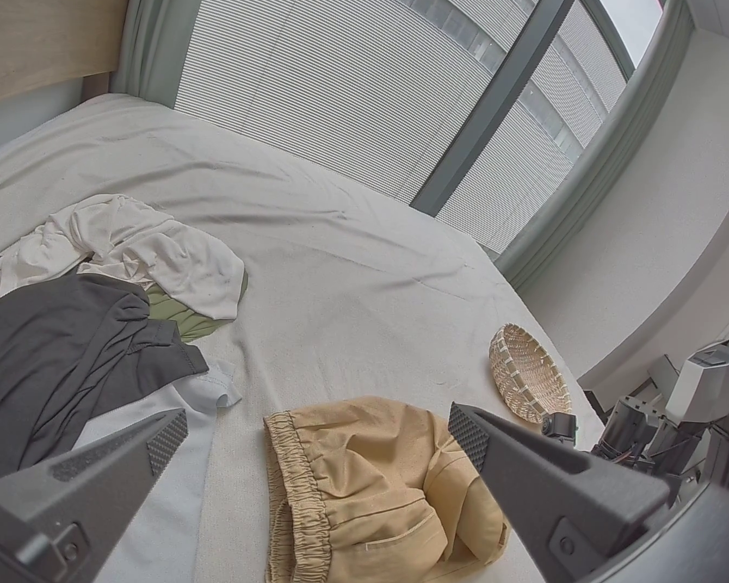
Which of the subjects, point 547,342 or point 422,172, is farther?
point 422,172

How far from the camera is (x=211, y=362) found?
1.005 feet

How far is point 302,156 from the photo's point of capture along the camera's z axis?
118.7 cm

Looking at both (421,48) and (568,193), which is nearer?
(421,48)

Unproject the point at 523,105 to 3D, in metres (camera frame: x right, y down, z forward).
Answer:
(0.859, -0.928, 1.213)

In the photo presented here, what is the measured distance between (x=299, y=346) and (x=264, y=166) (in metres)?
0.673

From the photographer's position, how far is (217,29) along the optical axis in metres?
0.715

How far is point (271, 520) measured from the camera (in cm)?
23.0

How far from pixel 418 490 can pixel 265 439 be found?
0.173 m

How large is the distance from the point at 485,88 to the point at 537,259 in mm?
1163

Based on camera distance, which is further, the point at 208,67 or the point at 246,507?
the point at 208,67

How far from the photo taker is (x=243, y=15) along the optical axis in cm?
71.6

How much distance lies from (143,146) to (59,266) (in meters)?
0.505

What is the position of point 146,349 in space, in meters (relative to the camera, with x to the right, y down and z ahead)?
(-0.227, 0.067, 0.241)

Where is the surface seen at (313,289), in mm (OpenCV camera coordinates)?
(-94, -3, 516)

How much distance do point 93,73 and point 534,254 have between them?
2457 millimetres

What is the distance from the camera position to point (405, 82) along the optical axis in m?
1.102

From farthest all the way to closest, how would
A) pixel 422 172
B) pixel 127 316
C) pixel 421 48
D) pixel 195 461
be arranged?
pixel 422 172 → pixel 421 48 → pixel 127 316 → pixel 195 461

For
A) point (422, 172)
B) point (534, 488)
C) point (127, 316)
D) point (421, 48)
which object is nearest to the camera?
point (534, 488)

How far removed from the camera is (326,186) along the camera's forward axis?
972mm

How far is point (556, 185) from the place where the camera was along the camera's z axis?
1615 millimetres

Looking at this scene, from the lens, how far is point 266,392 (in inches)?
12.93

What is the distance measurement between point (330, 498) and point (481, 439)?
22.2 cm
